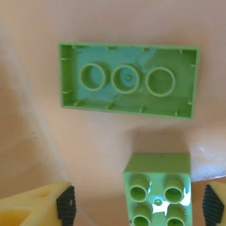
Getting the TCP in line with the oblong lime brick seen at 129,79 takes 0.2 in left and 1.4 in up.
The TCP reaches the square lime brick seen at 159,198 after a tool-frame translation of 0.4 in right, 0.6 in down and 0.4 in forward.
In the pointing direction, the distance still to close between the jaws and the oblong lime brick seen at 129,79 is 1.3 in.
